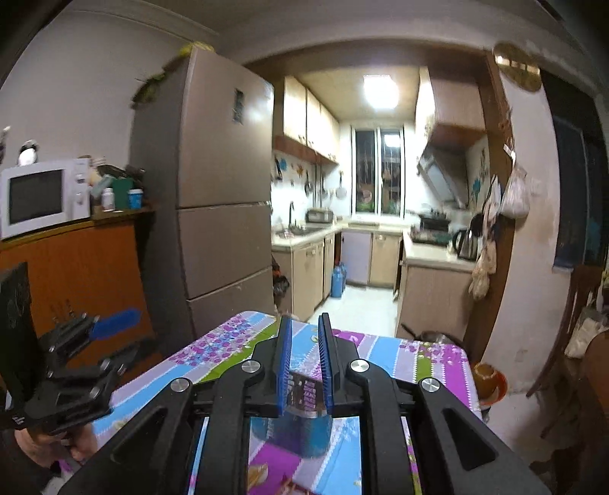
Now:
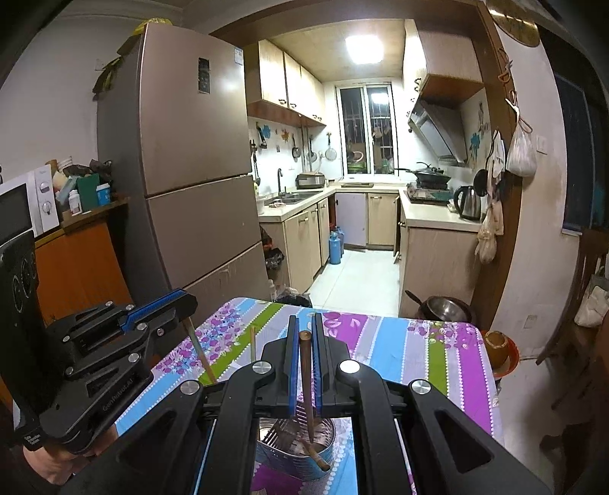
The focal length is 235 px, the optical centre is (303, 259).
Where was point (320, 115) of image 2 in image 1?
[334, 154]
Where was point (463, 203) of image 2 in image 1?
[460, 244]
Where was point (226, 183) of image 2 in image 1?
[247, 208]
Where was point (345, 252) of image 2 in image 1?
[347, 288]
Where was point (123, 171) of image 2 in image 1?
[155, 181]
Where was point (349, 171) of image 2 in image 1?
[357, 210]
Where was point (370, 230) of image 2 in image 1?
[372, 269]
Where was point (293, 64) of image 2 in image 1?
[314, 102]
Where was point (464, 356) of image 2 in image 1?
[449, 370]
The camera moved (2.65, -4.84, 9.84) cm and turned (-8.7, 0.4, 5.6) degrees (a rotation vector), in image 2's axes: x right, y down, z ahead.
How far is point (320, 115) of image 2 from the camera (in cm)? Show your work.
Match in image 1: (334, 154)
Lens distortion: too large to triangulate
Estimated depth ≈ 257.8 cm
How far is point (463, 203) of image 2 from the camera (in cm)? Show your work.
Match in image 1: (460, 244)
Lens distortion: too large to triangulate
Estimated depth ≈ 119.4 cm
